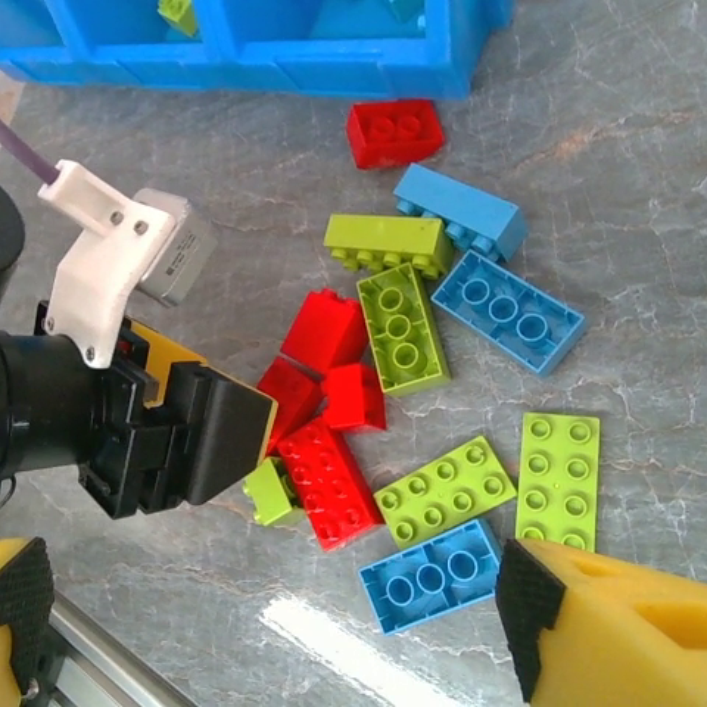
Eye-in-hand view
Which side of the light blue brick seen at (519,317), left or right from the camera's view, can a gripper come in from sideways with no risk of bumping the red block seen at (394,133)?
a: right
b: left

a

In this photo, which edge of the light blue brick seen at (519,317) faces toward the red block seen at (394,133): left or right?
a: right
b: left

b

Taking the top-left corner as the origin, which would have the maximum y pixel coordinate, the lime-green studded plastic brick seen at (466,482) or the light blue brick seen at (519,317)?
a: the light blue brick
b: the lime-green studded plastic brick

b

